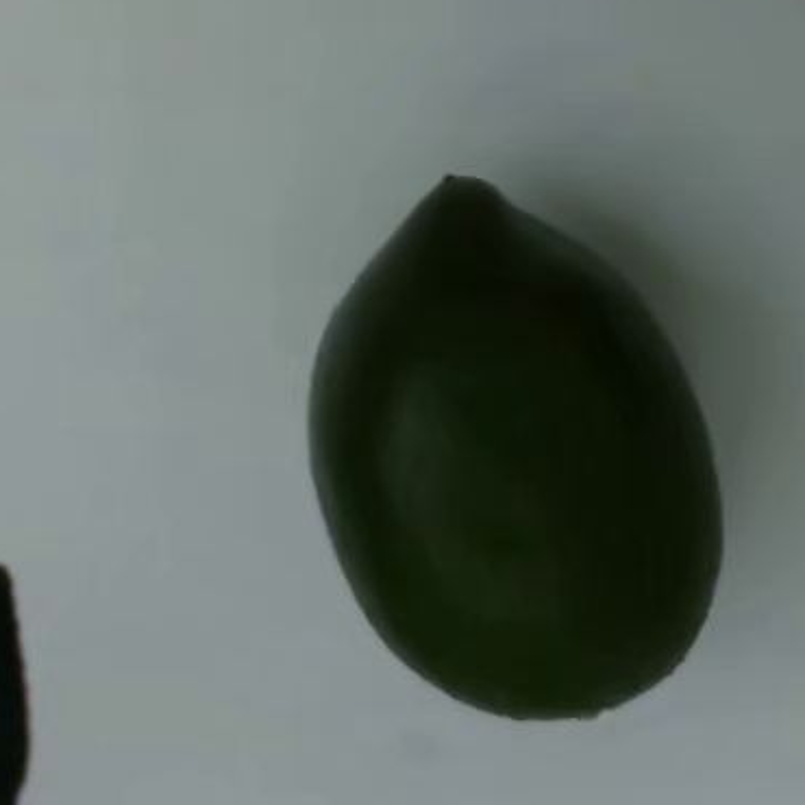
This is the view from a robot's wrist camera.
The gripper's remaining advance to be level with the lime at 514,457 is 5 cm.
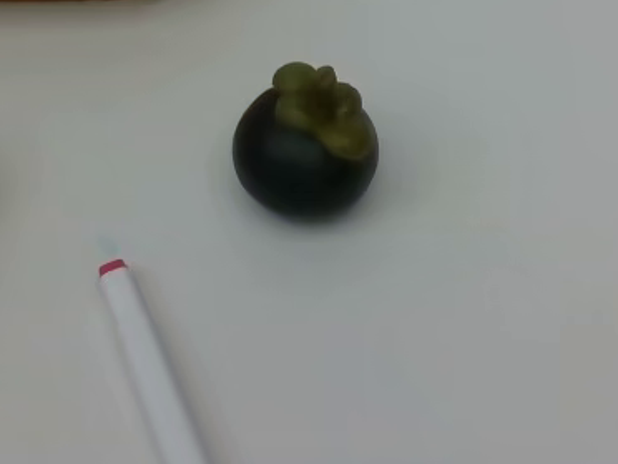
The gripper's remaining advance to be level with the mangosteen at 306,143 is 27 cm.
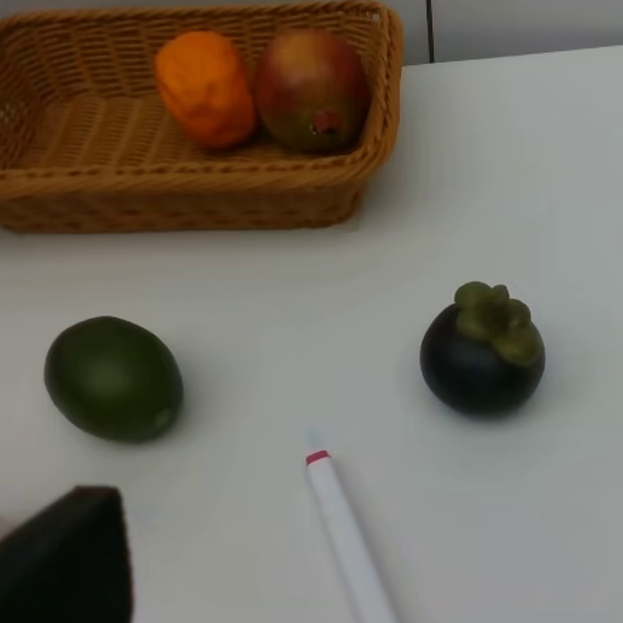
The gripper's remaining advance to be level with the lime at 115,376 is 26 cm.
